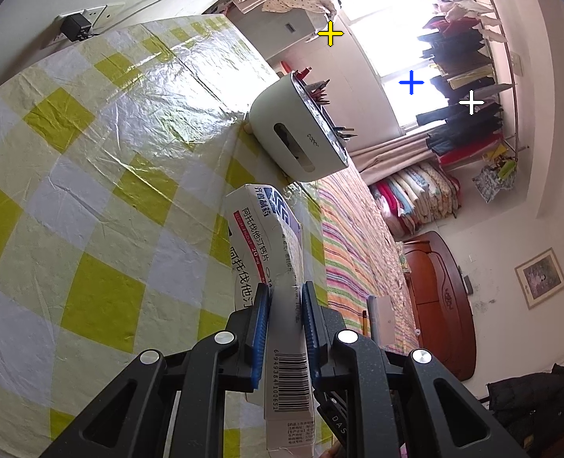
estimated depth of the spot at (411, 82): 7.1 ft
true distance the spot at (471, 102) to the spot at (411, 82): 3.0 ft
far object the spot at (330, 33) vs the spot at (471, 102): the spot at (330, 33)
